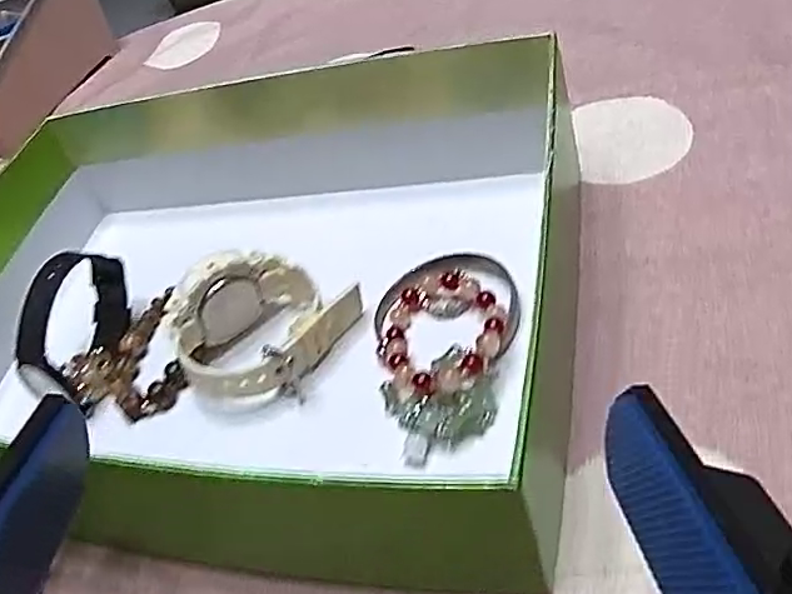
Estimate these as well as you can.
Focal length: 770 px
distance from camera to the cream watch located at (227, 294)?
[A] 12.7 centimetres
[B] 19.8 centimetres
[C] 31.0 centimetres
[C] 31.0 centimetres
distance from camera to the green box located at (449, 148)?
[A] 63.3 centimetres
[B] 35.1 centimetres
[B] 35.1 centimetres
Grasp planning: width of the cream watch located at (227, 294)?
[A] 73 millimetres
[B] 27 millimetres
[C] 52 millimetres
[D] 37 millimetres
[A] 73 millimetres
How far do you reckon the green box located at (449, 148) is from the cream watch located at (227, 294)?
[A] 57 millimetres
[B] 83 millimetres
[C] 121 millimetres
[C] 121 millimetres
